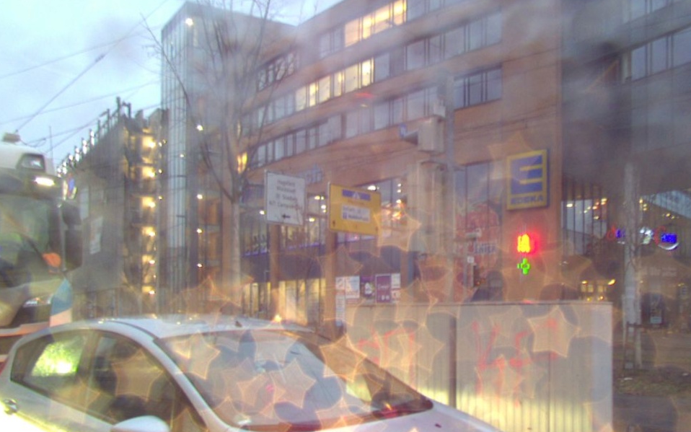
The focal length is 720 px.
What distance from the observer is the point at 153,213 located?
78010 millimetres

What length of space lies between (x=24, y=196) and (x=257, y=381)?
4647 mm

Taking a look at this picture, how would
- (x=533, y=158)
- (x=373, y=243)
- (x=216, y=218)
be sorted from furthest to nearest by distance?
(x=216, y=218)
(x=533, y=158)
(x=373, y=243)

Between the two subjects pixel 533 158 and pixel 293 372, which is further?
pixel 533 158

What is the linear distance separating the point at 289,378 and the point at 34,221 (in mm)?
4687

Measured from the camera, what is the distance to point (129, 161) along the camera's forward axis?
3041 inches

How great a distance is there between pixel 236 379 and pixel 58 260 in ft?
11.8

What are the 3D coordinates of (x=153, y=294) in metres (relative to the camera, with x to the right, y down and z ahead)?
(-20.48, 8.24, 76.58)

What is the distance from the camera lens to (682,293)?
144 feet

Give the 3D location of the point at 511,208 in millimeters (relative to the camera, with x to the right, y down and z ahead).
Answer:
(9171, -382, 40279)

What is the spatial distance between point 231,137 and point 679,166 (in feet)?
127

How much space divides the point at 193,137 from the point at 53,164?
4.68 feet

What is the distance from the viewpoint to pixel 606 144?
40182mm

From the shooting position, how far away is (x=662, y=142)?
122 ft

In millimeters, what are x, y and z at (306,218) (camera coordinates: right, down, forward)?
(-1676, 148, 31069)

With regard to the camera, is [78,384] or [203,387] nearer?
[78,384]

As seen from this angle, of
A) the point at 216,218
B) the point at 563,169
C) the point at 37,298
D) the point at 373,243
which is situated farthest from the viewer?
the point at 216,218

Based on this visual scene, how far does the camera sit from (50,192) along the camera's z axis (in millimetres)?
7598

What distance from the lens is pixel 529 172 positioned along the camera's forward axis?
39798mm

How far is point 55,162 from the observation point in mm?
7416

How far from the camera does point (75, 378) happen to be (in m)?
4.51

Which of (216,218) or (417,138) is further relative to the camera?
(216,218)

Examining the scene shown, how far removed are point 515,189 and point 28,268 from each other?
35656mm
